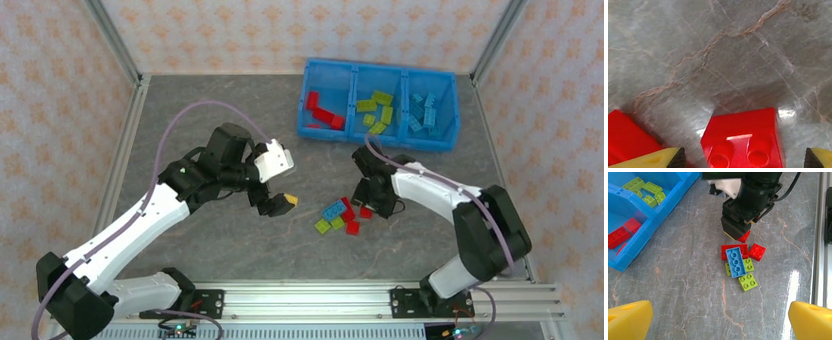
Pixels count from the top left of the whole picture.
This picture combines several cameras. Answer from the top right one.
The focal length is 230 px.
Could you estimate how far the spot at pixel [804, 60] is from the camera? A rough figure will do. -> 0.10 m
Now find how far the red square brick near [744, 159] is from the spot at pixel [793, 67]. A rough figure will do. -> 0.04 m
How far does the camera sit from the red square brick near [744, 159]? A rough figure will do. -> 0.10 m
How far does the camera sit from the spot at pixel [675, 58]? A rough figure will do. -> 0.11 m
For the log: distance between the spot at pixel [692, 29] and the spot at pixel [769, 70]? A rough figure will do. -> 0.04 m
How much distance separates the camera from the spot at pixel [616, 3]? A rough figure will do. -> 0.10 m
